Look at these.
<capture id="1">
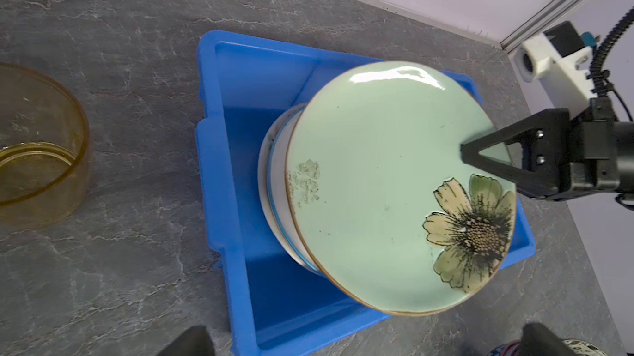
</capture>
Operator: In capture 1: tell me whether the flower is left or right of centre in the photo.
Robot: right
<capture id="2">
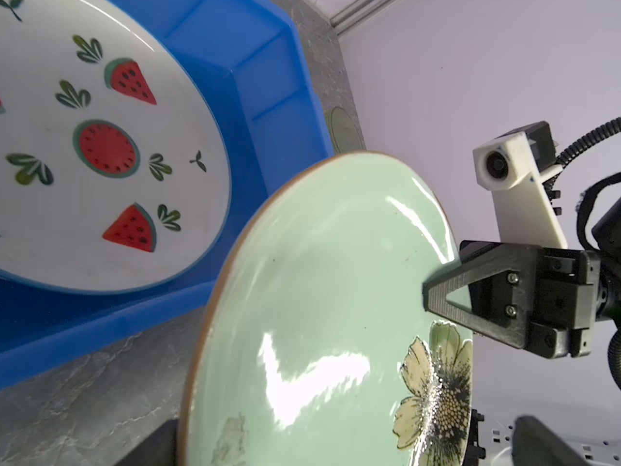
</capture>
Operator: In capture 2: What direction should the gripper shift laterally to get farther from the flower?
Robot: left
